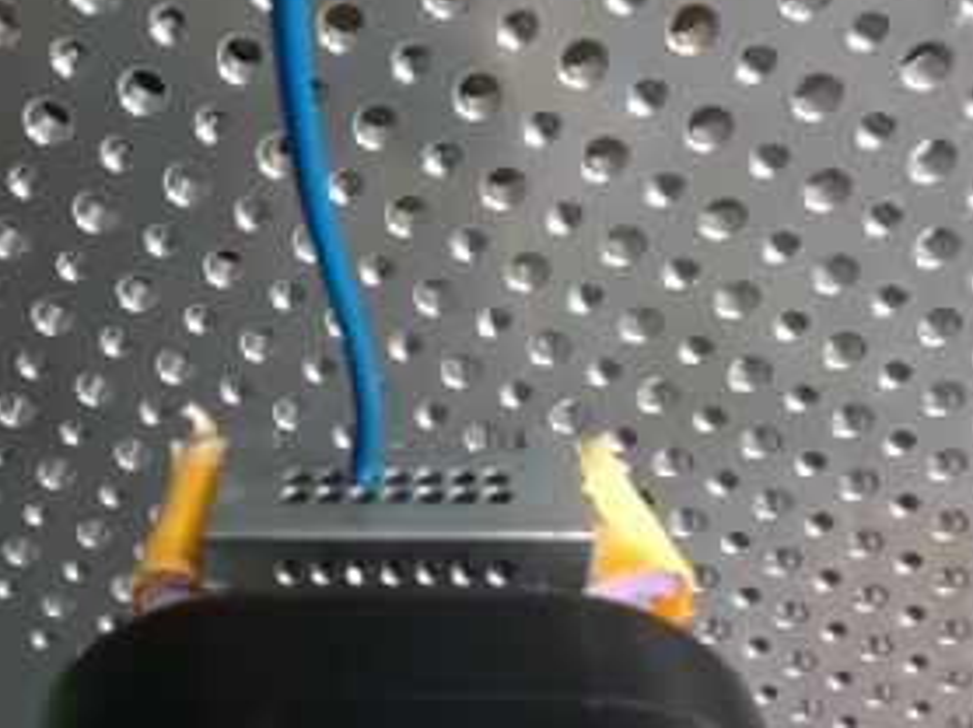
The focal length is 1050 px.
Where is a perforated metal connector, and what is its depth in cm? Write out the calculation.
Location: (467, 523)
Opposite edges: (215, 509), (586, 509)
Apparent size = 586 - 215 = 371 px
True size ~ 4.0 cm
Distance from the camera = focal length * true size / apparent size = 1050 * 4.0 / 371 = 11.3 cm
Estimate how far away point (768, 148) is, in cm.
20.9
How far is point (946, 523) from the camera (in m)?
0.262
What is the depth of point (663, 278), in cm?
22.2
